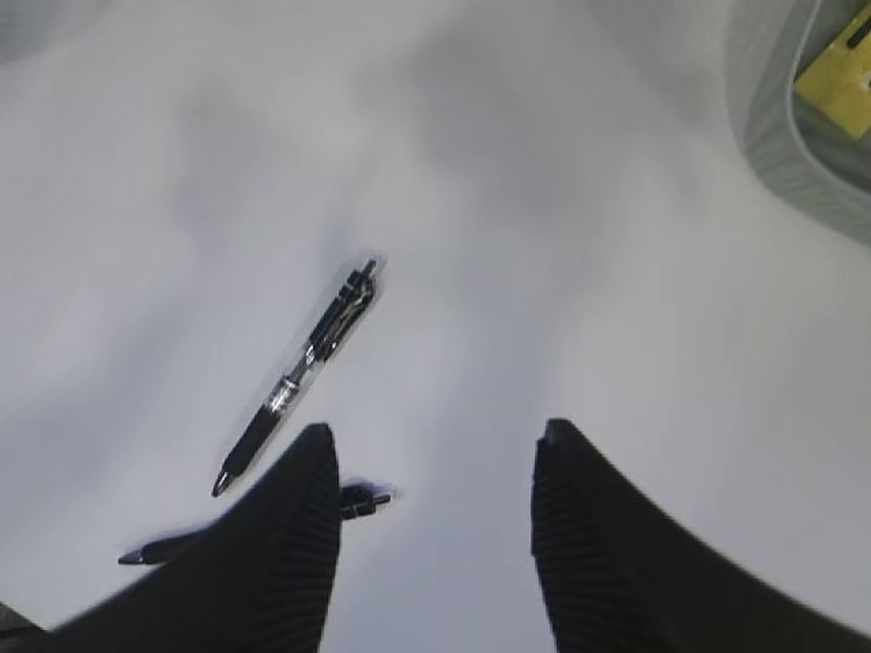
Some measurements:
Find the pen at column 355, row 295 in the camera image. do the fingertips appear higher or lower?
Lower
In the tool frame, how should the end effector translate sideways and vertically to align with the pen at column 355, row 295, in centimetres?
Left by 3.4 centimetres / down by 6.2 centimetres
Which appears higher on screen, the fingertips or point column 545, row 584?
The fingertips
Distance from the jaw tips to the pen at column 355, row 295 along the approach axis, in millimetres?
Around 205 millimetres
